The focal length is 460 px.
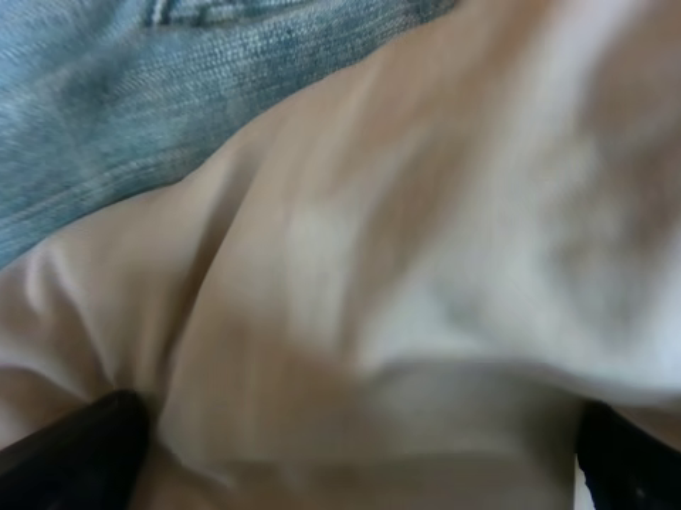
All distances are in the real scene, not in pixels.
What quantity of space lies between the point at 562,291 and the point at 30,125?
114 mm

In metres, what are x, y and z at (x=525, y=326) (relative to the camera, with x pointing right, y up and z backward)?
(0.033, -0.013, -0.079)

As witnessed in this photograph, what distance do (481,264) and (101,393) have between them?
79mm

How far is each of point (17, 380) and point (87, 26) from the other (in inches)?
2.99

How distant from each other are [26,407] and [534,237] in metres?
0.105

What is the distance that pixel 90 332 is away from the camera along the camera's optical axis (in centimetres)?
9.4

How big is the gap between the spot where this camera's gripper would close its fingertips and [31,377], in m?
0.067

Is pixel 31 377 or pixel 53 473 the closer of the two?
pixel 53 473

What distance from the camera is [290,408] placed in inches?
3.42

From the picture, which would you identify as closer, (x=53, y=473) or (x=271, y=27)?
(x=53, y=473)

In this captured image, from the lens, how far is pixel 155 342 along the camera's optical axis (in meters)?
0.094

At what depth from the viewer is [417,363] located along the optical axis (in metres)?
0.085

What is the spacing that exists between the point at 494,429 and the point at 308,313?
42mm

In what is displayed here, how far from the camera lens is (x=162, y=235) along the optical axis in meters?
0.094

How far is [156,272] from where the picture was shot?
0.306ft

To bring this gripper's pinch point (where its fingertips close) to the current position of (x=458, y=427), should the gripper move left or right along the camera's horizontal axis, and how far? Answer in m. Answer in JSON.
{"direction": "right", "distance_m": 0.018}

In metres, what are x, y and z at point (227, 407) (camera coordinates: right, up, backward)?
(-0.021, -0.029, -0.089)

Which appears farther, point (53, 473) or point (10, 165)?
point (10, 165)

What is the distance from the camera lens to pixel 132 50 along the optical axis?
10.0 centimetres

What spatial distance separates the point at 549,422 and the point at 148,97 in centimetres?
10.6

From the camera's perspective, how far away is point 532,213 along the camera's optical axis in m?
0.080

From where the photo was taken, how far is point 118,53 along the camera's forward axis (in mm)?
101

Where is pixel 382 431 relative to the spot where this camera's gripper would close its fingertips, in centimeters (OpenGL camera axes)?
(0.4, 0.1, 0.8)

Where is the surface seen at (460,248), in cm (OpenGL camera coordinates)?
(2.1, 0.1, -8.0)
